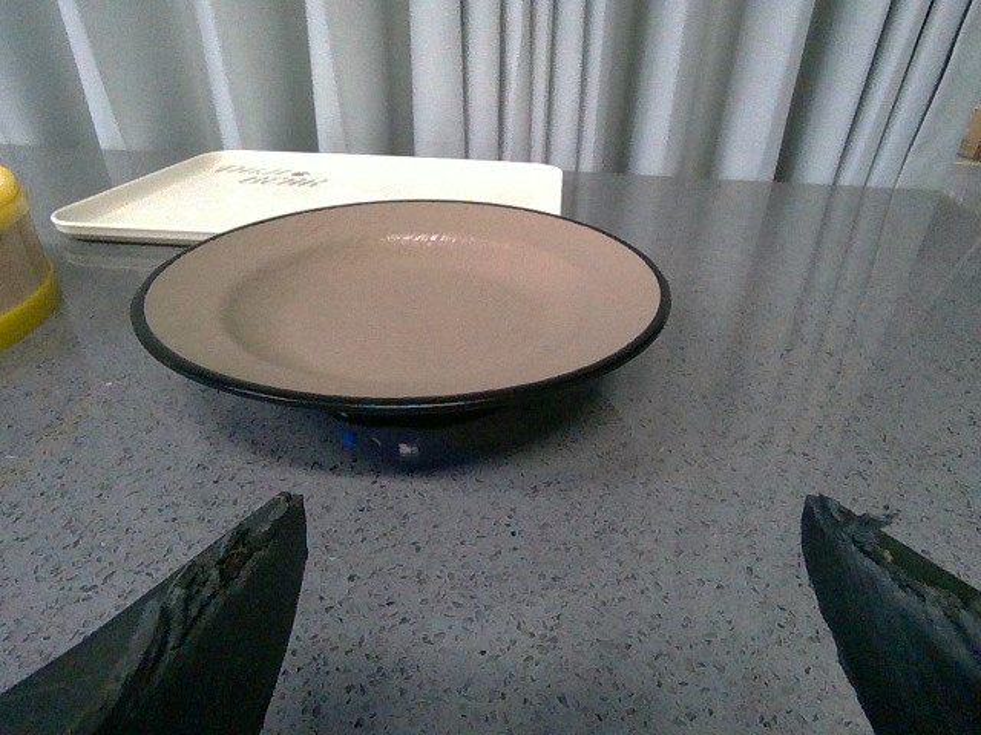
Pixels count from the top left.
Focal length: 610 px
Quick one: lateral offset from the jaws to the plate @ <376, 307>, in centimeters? Best guess: 6.7 cm to the left.
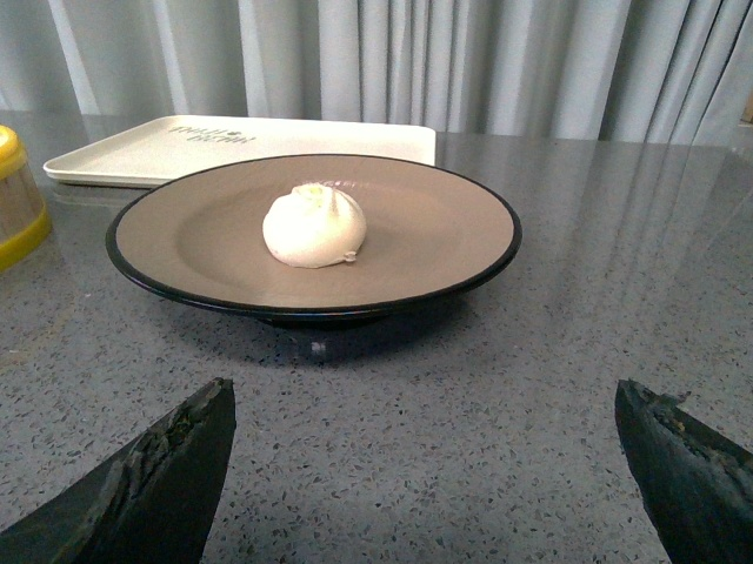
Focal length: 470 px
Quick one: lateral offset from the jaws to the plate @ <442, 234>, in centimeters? Best guess: 3.2 cm to the right.
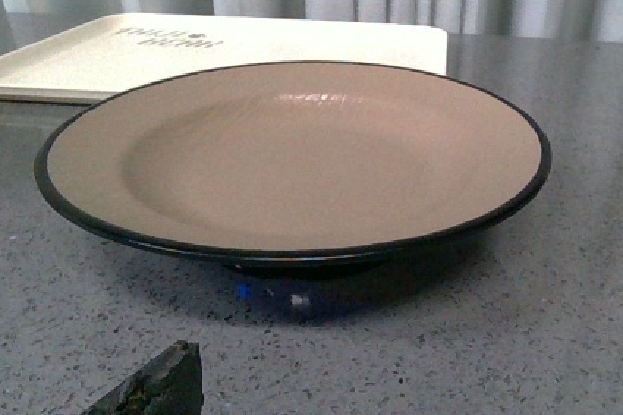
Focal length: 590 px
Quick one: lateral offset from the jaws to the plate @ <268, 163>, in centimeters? Best guess: 6.7 cm to the left.
